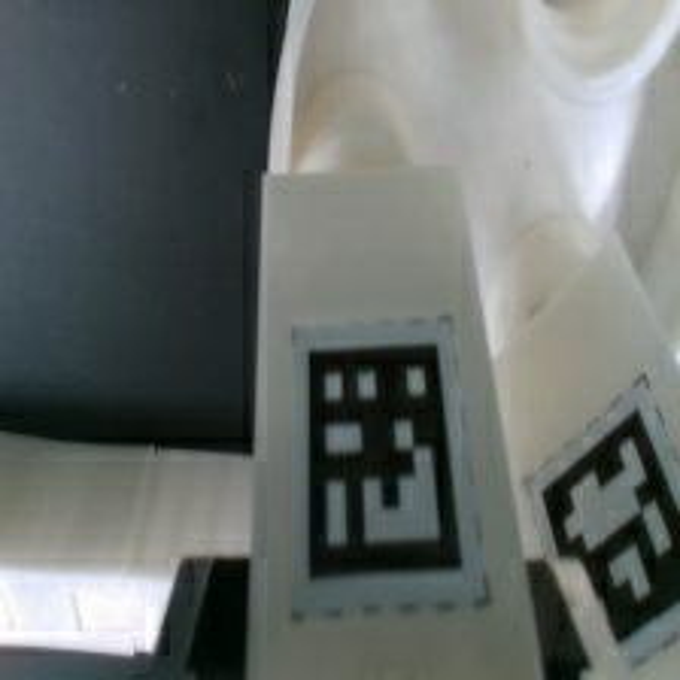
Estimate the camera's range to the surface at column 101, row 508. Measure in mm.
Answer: 146 mm or so.
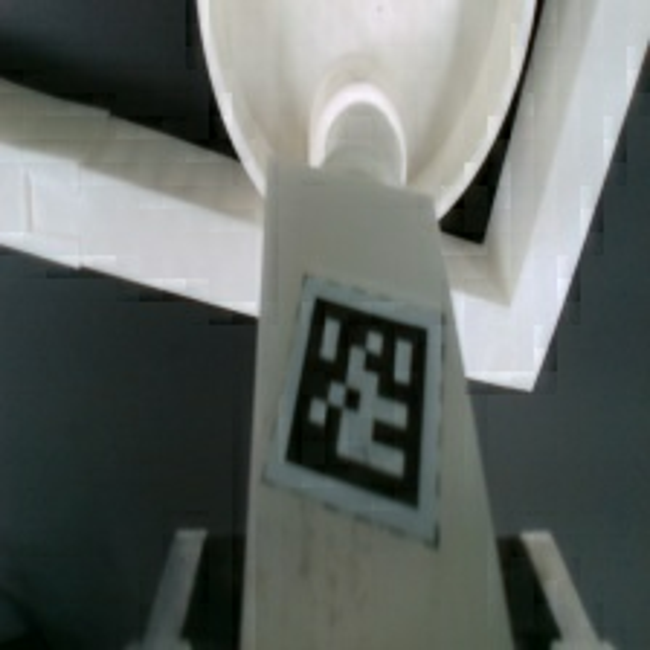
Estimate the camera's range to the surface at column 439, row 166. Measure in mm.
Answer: 167 mm or so.
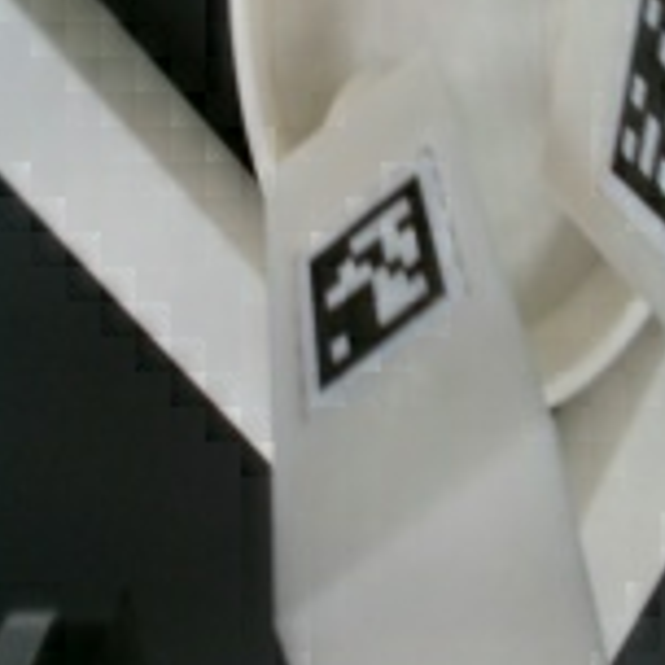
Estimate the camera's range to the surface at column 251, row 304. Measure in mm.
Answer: 152 mm or so.
